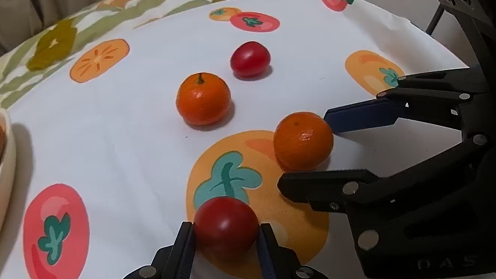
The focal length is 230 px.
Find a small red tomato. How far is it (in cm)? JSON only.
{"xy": [226, 228], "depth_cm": 10.5}
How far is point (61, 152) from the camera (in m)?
0.162
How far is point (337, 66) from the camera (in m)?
0.196
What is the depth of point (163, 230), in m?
0.131
